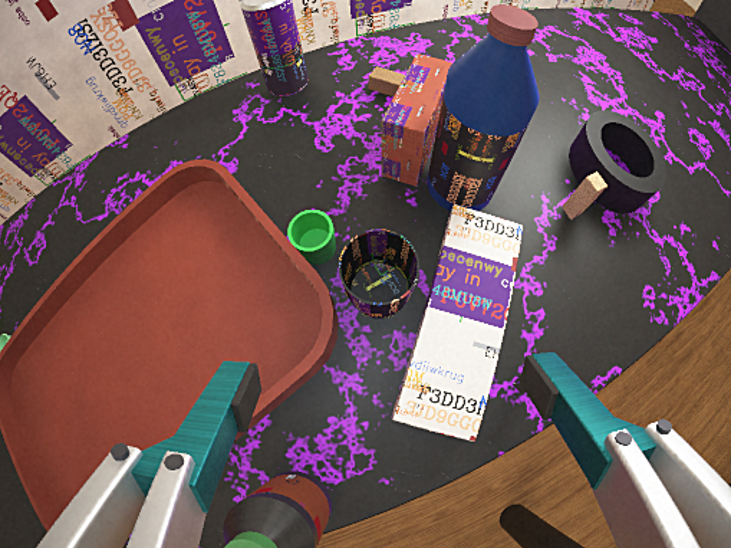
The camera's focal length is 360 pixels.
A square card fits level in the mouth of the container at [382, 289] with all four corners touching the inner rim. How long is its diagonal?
0.055 m
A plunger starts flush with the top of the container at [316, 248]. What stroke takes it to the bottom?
0.030 m
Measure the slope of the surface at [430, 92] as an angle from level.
0°
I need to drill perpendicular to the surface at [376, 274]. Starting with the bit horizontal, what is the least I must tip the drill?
90°
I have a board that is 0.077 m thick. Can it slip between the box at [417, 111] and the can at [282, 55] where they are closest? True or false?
true
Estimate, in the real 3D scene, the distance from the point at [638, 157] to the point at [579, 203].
0.138 m
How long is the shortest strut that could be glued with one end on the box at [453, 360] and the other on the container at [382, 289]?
0.014 m
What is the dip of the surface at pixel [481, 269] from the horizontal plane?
0°
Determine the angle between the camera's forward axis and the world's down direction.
19°
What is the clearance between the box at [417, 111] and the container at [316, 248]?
0.079 m
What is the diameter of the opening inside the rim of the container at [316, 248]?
0.033 m
